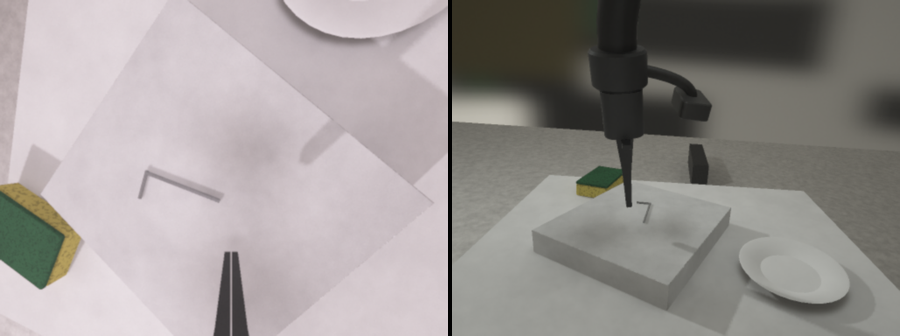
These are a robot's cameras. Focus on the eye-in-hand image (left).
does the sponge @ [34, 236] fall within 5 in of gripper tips No
